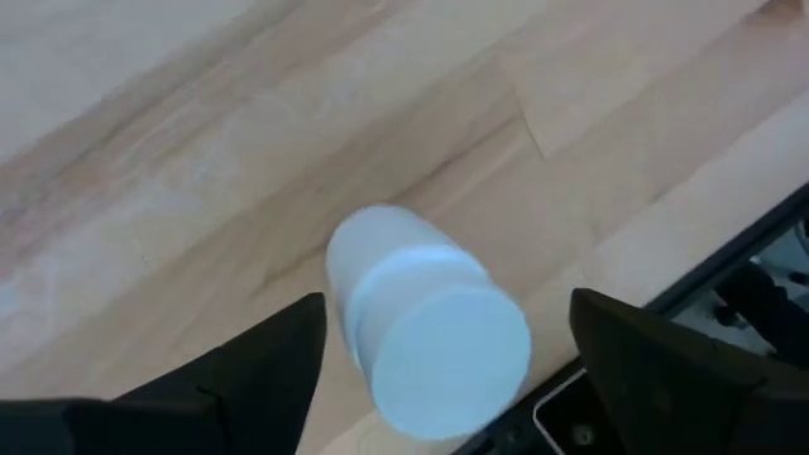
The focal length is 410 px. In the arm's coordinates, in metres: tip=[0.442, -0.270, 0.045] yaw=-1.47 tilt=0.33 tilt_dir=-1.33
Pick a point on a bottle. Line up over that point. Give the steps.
Bottle: at (424, 321)
Where the gripper would land: (445, 302)
Error right in the image: about -0.016 m
Error up in the image: about 0.010 m (measured parallel to the ground, though from here the point appears below the landing spot)
Image right, in the arm's axes = (cos(yaw), sin(yaw)) = (cos(-1.47), sin(-1.47)) = (0.101, -0.995)
Image up, in the arm's axes = (-sin(yaw), cos(yaw)) = (0.995, 0.101)
Move = error right * image right + error up * image up = -0.016 * (0.101, -0.995) + 0.010 * (0.995, 0.101) = (0.008, 0.017) m
Target = tip + move = (0.442, -0.270) + (0.008, 0.017) = (0.450, -0.253) m
Distance to move = sqrt(0.008^2 + 0.017^2) = 0.019 m
Lined up to begin with (within 0.02 m)? 0.019 < 0.02, so yes
